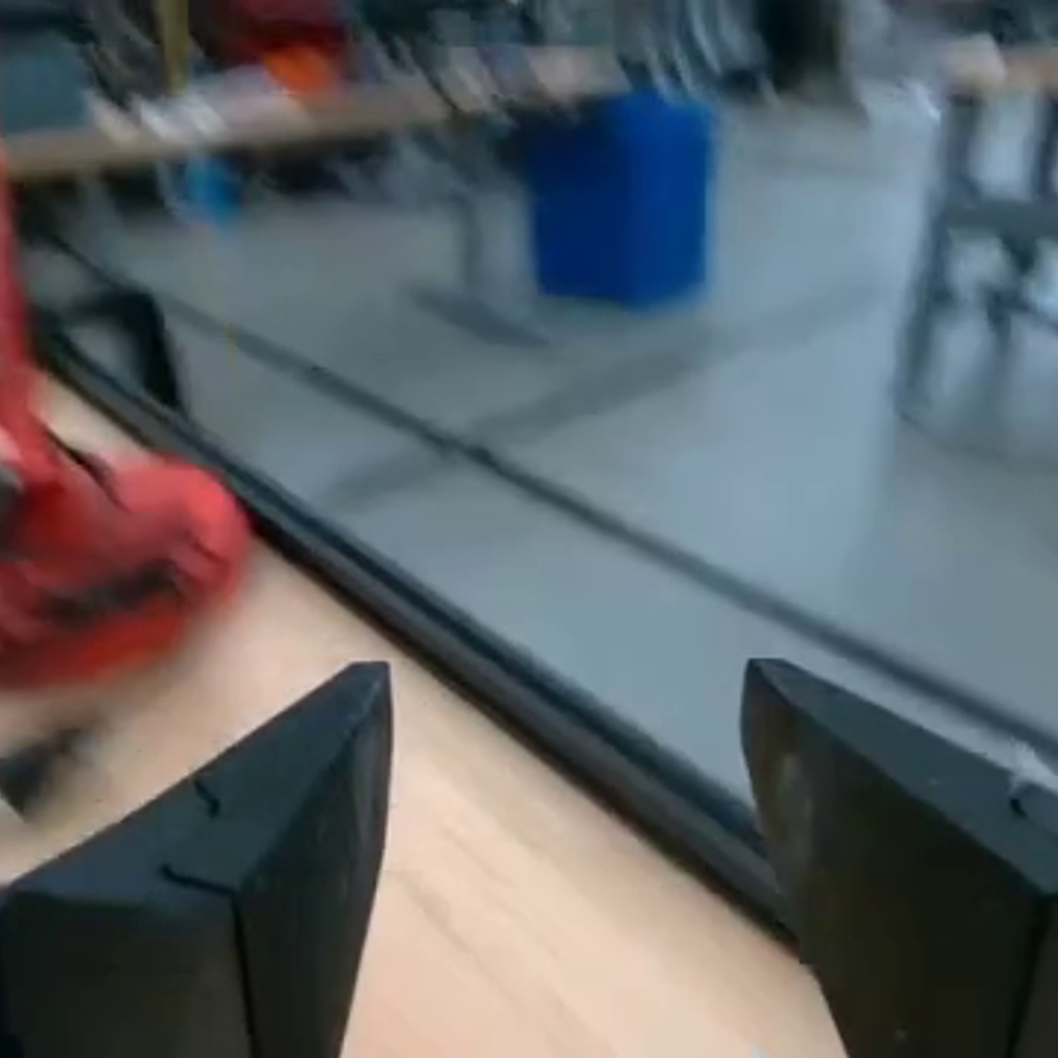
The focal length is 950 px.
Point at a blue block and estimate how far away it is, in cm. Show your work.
Pixel: (618, 166)
Opposite edges: (620, 101), (620, 301)
Size in the image = 301 − 101 = 200 px
Physical size ≈ 61.2 cm
Depth = focal length × physical size / size in the image = 950 × 61.2 / 200 = 290.7 cm
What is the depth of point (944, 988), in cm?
6.9
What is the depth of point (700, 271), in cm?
331.4
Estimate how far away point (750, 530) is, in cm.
204.7
